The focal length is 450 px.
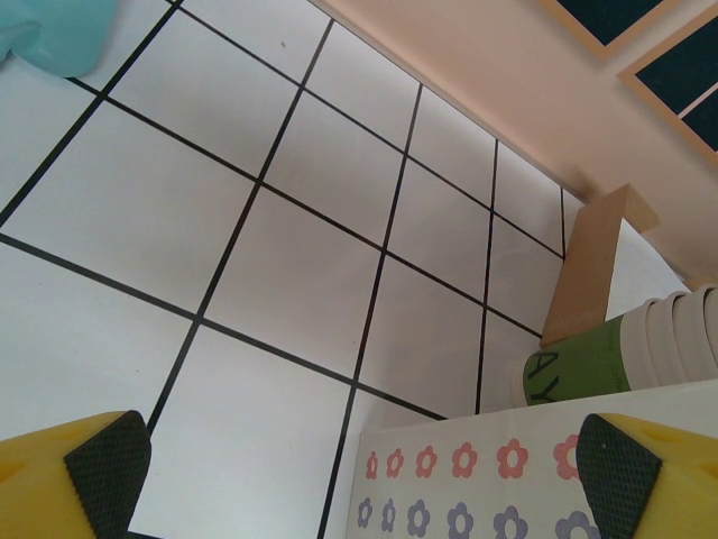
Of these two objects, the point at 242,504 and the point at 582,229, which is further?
the point at 582,229

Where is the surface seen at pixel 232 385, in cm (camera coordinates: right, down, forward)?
(-6.5, 5.9, 23.2)

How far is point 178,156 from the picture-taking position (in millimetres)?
264

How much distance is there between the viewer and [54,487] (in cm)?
6.8

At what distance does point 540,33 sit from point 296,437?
39.9 centimetres

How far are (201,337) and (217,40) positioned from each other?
213 millimetres

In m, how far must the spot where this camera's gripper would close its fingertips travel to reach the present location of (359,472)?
0.169

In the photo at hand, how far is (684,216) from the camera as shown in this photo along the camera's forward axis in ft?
1.768

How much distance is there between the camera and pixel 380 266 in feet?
1.032

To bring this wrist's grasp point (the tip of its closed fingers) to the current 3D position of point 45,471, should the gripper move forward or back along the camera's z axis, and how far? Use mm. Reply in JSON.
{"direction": "back", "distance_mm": 26}

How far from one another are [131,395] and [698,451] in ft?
0.695

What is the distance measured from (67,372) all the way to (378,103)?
0.301 m

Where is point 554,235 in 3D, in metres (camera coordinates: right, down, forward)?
(0.201, -0.037, 0.449)

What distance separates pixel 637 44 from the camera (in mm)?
391

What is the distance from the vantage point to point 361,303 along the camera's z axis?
0.294 meters

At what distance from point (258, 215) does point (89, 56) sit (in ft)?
0.424

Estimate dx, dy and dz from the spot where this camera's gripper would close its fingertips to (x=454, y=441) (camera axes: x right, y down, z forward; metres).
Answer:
(0.041, 0.039, 0.096)

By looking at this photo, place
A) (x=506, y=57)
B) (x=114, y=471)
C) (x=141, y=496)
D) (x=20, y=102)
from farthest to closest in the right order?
(x=506, y=57) → (x=20, y=102) → (x=141, y=496) → (x=114, y=471)

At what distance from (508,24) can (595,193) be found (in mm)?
237

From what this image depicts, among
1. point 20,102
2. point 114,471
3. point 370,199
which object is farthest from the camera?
point 370,199

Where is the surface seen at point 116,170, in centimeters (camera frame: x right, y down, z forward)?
(-13.2, -5.6, 24.1)

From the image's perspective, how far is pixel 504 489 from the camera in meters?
0.159

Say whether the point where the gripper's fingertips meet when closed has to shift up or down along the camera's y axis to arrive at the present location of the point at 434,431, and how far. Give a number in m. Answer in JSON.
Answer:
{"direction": "down", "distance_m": 0.039}

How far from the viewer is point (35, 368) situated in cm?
19.1

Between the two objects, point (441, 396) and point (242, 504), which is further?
point (441, 396)

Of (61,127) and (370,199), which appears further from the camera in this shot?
(370,199)

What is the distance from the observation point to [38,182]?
219mm
